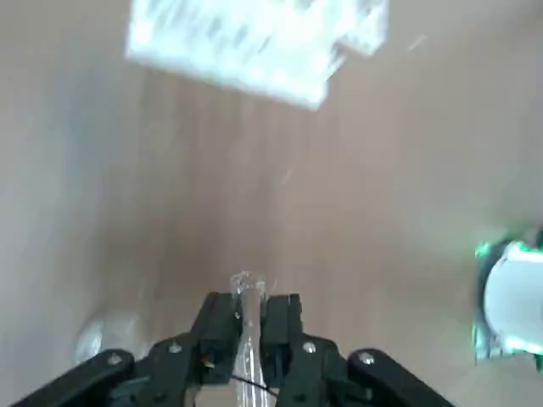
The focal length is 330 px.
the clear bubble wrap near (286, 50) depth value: 37 cm
